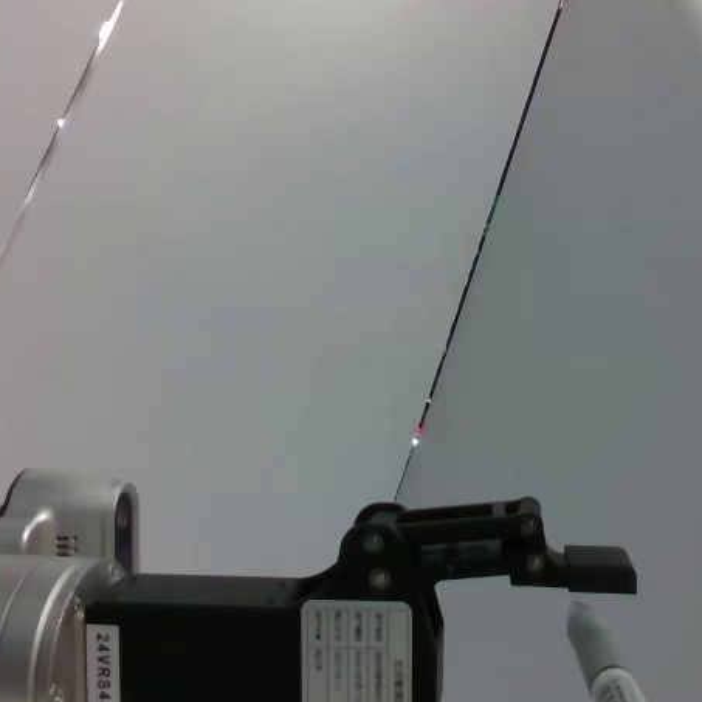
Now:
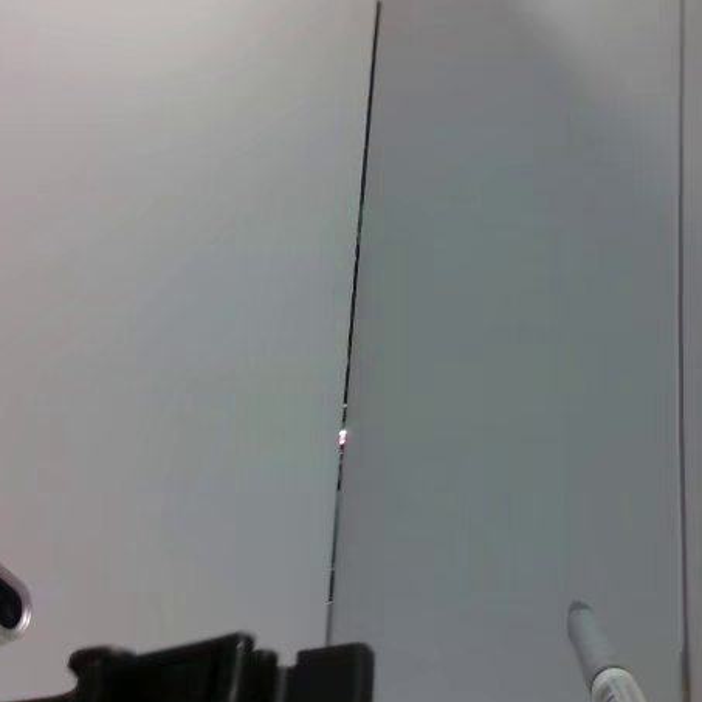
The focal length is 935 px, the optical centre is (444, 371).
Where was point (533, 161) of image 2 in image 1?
[689, 201]
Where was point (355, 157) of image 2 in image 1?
[502, 154]
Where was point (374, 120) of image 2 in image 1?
[529, 123]
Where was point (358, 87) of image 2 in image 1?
[522, 88]
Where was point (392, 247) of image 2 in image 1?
[519, 250]
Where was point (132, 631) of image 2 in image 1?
[184, 553]
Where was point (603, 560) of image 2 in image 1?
[669, 609]
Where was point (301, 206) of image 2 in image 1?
[440, 189]
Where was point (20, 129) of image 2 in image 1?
[205, 48]
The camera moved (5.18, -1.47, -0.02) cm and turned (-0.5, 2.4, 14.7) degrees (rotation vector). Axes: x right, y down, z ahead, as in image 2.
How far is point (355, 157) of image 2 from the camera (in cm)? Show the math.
Match in image 1: (502, 154)
Lens distortion: small
With the camera's turn undone = (502, 154) rotated by (0.5, -2.4, -14.7) degrees = (405, 143)
Shift in x = 405 - 355 = 50 px
Pixels from centre = 405 - 444 = -39 px
Depth = (focal length * move right - pixels from centre * move ahead) / shift = (935 * 5.18 - (-39) * (-0.02)) / 50 = (4843.3 - 0.78) / 50 = 4842.52 / 50 = 96.9 cm
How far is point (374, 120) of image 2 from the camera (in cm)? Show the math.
Match in image 1: (529, 123)
Lens distortion: small
With the camera's turn undone = (529, 123) rotated by (0.5, -2.4, -14.7) degrees = (423, 106)
Shift in x = 423 - 374 = 49 px
Pixels from centre = 423 - 444 = -21 px
Depth = (focal length * move right - pixels from centre * move ahead) / shift = (935 * 5.18 - (-21) * (-0.02)) / 49 = (4843.3 - 0.42) / 49 = 4842.88 / 49 = 98.8 cm
